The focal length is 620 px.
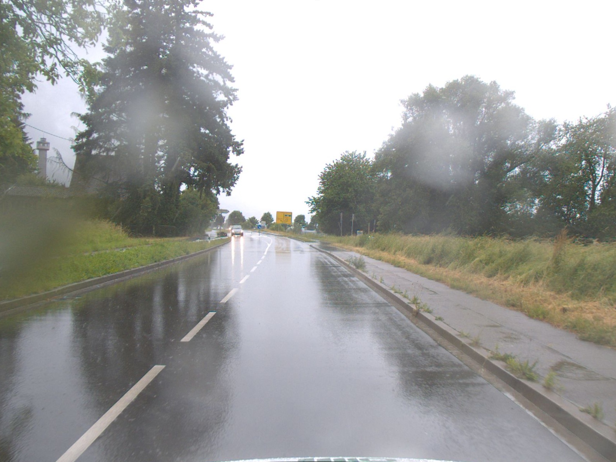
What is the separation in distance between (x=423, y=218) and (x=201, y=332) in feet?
202

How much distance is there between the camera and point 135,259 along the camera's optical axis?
22481 millimetres

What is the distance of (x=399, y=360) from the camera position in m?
7.50

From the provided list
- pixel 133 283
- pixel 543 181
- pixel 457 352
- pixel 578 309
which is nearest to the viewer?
pixel 457 352

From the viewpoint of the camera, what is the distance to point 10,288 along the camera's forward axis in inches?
489

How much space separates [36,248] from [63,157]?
42.2 metres

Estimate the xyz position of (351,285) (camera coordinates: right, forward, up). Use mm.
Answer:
(1603, 23095, -1911)

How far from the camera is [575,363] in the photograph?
6.99 meters

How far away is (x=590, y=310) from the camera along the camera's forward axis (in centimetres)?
1019

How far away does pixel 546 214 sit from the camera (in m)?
73.3

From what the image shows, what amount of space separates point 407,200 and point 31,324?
189 feet

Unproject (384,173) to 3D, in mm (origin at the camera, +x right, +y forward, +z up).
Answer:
(9182, 74723, 6617)

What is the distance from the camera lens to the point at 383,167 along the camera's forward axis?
71.0 metres

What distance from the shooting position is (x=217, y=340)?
8714 mm

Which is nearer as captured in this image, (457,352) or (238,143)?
(457,352)

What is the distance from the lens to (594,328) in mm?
8827

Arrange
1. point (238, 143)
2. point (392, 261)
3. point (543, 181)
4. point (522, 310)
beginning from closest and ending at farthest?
1. point (522, 310)
2. point (392, 261)
3. point (238, 143)
4. point (543, 181)

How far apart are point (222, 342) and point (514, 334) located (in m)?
4.15

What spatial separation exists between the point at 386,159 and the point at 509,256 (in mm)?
55248

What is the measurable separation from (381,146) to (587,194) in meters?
23.5

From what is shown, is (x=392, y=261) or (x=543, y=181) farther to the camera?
(x=543, y=181)

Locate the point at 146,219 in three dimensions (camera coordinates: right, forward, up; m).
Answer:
(-14.91, 57.65, 1.02)

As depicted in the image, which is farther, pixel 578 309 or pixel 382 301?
pixel 382 301
